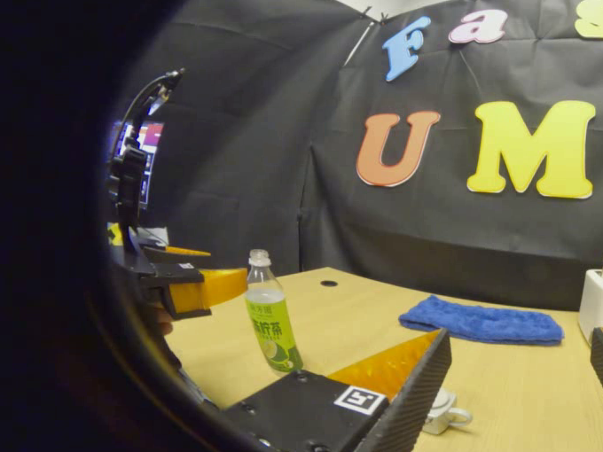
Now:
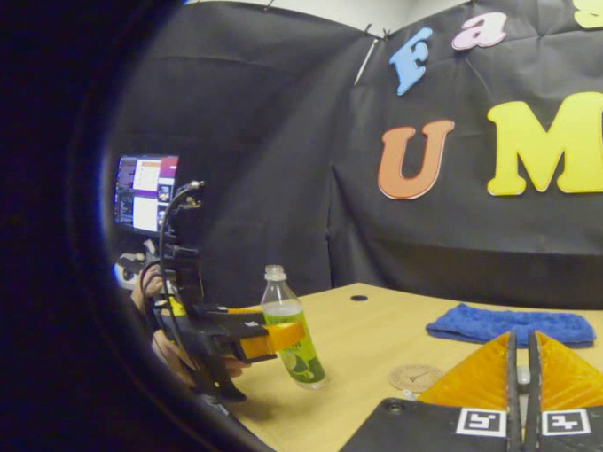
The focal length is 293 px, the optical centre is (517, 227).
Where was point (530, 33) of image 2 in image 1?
[528, 35]
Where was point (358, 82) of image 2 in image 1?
[348, 64]
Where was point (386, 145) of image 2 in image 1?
[368, 130]
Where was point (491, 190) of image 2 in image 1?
[470, 186]
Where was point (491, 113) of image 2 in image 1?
[479, 110]
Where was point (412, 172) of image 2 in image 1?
[393, 160]
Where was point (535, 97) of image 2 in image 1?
[524, 99]
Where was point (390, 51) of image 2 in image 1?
[385, 36]
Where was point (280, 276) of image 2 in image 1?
[265, 262]
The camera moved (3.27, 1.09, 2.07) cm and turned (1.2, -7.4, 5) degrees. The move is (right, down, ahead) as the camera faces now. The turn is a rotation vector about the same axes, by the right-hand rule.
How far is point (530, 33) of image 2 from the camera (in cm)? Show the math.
Same point in image 1: (528, 35)
Lens distortion: too large to triangulate
Depth by eye ≈ 77.0 cm
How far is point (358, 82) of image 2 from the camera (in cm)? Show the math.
Same point in image 1: (348, 64)
Lens distortion: too large to triangulate
Depth by eye ≈ 112.2 cm
